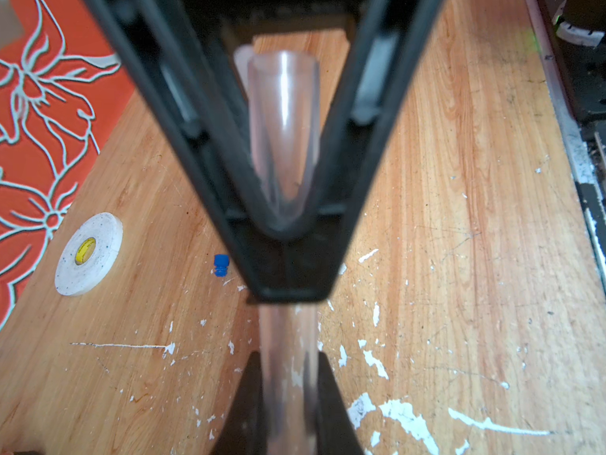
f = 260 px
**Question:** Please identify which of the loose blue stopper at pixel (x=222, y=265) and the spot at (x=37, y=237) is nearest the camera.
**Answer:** The loose blue stopper at pixel (x=222, y=265) is closer.

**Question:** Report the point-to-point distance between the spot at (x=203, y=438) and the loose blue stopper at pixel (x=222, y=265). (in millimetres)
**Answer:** roughly 140 millimeters

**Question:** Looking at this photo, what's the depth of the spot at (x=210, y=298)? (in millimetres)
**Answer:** Maybe 284 millimeters.

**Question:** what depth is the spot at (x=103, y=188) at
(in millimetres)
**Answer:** Close to 471 millimeters.

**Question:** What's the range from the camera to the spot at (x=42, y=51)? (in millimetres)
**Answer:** Roughly 481 millimeters from the viewpoint.

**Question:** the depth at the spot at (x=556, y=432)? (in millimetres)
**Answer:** 159 millimeters or so.

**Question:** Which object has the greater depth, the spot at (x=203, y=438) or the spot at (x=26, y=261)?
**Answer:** The spot at (x=26, y=261), it's more distant.

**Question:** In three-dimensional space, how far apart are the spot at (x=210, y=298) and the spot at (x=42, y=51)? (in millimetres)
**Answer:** Estimated: 592 millimeters.

